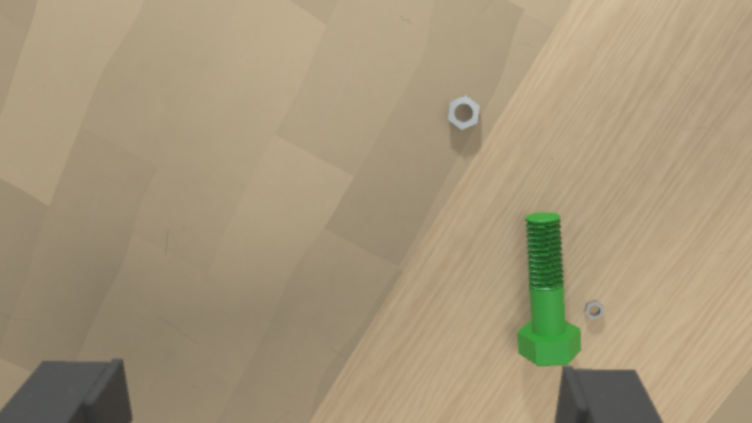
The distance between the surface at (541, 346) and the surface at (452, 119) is 13.4 cm.
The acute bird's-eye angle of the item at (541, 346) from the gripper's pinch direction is 83°.
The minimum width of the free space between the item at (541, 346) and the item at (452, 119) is 5.8 cm.
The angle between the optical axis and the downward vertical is 16°.
